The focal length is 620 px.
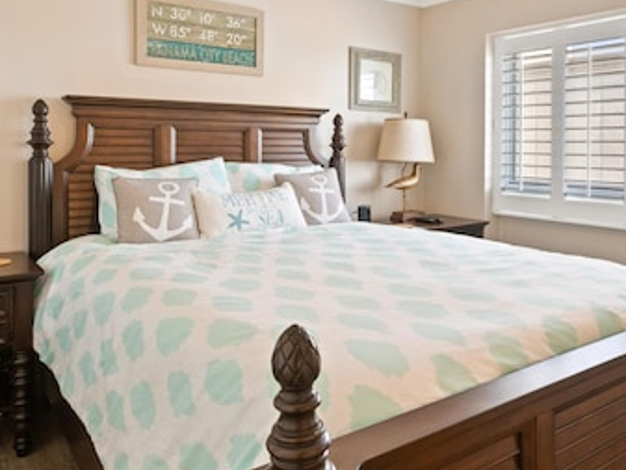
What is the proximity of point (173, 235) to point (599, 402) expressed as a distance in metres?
2.00

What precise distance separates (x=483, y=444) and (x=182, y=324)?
0.83 metres

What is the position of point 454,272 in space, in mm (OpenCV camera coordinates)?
(501, 130, 2166)

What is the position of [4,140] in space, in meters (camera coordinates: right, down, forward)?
(-1.48, -0.46, 3.07)

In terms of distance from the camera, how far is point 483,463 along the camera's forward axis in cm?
118

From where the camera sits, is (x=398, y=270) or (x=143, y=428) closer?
(x=143, y=428)

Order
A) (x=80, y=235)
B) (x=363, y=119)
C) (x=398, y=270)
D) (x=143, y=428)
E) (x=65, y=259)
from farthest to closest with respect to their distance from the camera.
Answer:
(x=363, y=119), (x=80, y=235), (x=65, y=259), (x=398, y=270), (x=143, y=428)

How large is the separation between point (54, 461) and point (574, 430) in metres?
2.11

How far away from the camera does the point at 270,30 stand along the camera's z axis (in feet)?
12.7

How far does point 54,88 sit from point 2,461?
1.76m

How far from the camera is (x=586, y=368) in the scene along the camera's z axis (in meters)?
1.34

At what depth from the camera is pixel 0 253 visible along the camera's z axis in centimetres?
308

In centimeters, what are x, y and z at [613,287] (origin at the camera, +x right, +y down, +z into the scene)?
(95, 16, 191)

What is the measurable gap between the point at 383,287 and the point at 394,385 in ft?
2.38

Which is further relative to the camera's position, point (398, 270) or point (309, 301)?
point (398, 270)

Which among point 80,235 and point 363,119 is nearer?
point 80,235

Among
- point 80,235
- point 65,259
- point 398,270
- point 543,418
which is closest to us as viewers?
point 543,418

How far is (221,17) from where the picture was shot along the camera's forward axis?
3658mm

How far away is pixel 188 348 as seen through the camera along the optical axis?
60.2 inches

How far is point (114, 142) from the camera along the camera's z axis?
3.29m

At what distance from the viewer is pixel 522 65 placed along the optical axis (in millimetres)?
3997

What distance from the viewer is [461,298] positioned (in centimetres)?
179

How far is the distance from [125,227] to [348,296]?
1415 mm
